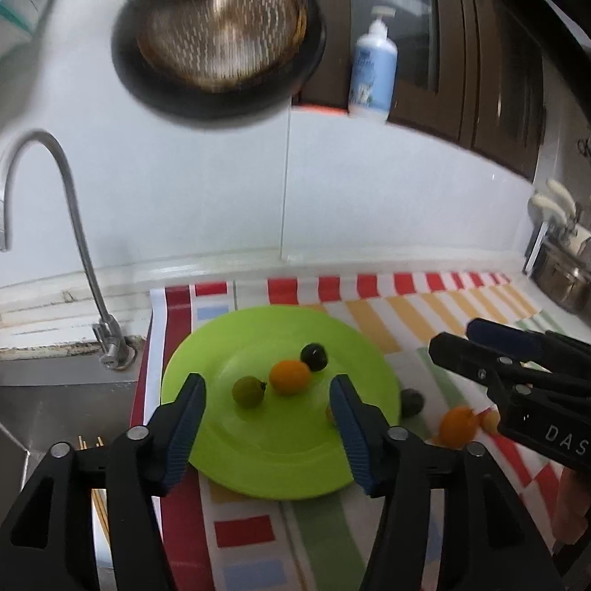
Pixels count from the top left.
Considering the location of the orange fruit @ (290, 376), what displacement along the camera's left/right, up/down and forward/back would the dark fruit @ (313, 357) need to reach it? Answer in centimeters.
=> 2.4 cm left, 1.3 cm down, 2.3 cm back
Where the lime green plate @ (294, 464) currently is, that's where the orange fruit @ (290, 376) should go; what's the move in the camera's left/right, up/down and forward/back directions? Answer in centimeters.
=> 0.0 cm right, 6.0 cm down, 4.9 cm back
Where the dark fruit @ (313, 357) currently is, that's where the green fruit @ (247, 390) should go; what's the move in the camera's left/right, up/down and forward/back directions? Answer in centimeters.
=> 6.1 cm right, 2.2 cm up, 3.5 cm forward
